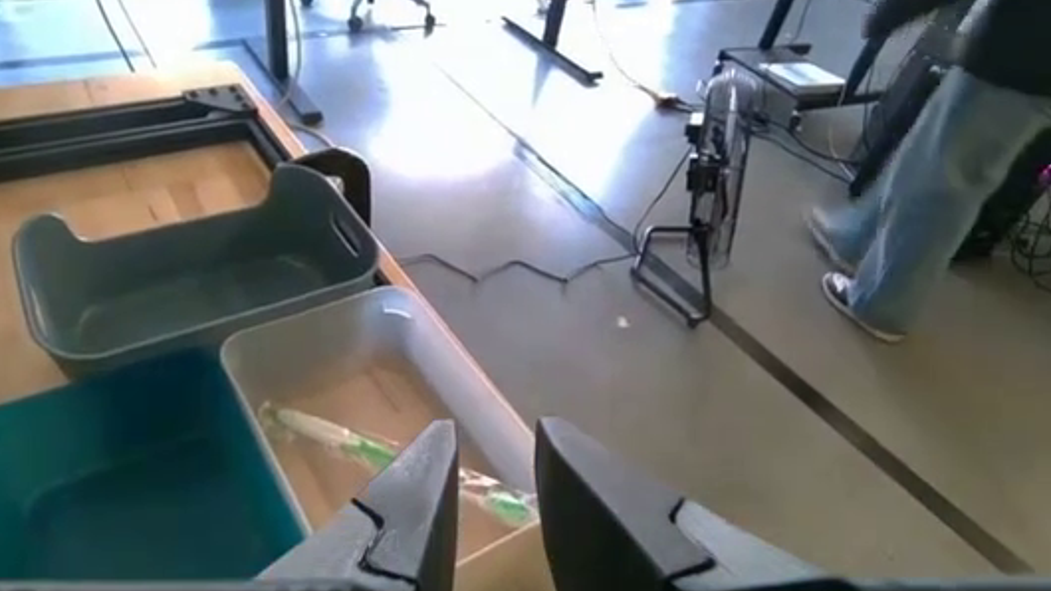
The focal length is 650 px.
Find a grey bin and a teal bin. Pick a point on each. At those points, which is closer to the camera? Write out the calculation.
Grey bin: at (185, 282), depth ≈ 48.0 cm
Teal bin: at (123, 480), depth ≈ 36.8 cm
Comparison: 36.8 < 48.0
Closer to the camera: teal bin
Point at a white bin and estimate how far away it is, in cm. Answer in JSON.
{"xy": [371, 421], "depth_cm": 41.5}
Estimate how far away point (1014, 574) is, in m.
1.39
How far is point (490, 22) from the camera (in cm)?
348.4
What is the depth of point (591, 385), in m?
1.65
